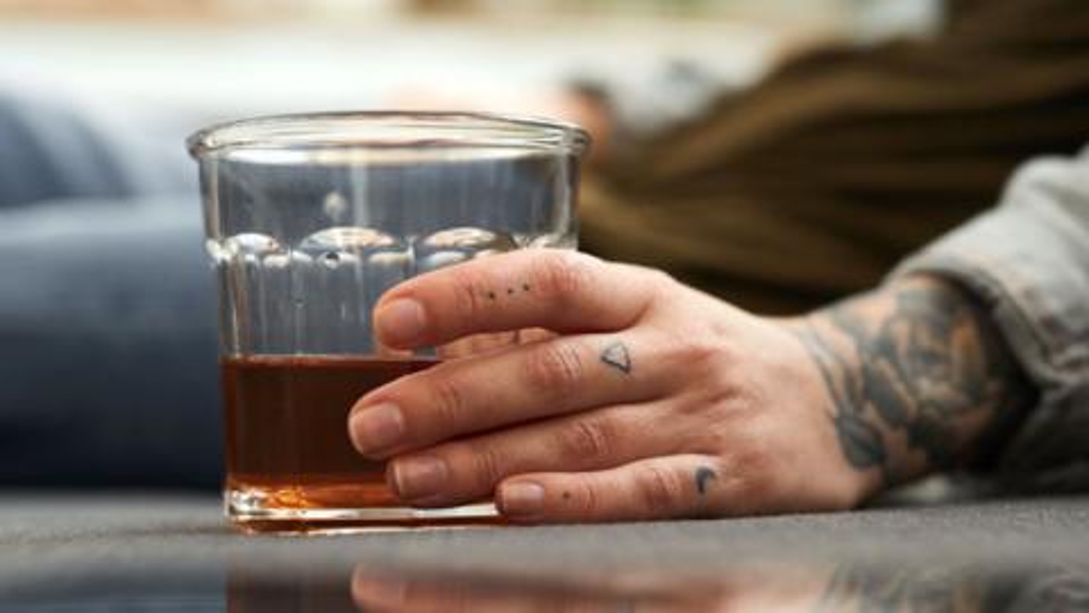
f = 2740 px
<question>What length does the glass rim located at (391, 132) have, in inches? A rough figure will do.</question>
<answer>Best guess, 4 in.</answer>
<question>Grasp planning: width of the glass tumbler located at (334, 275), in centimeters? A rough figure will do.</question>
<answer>10 cm wide.</answer>
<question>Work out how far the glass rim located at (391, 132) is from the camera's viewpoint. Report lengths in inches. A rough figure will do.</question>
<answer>Maybe 24 in.</answer>
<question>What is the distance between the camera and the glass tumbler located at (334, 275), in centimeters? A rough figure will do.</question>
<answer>It's 61 cm away.</answer>
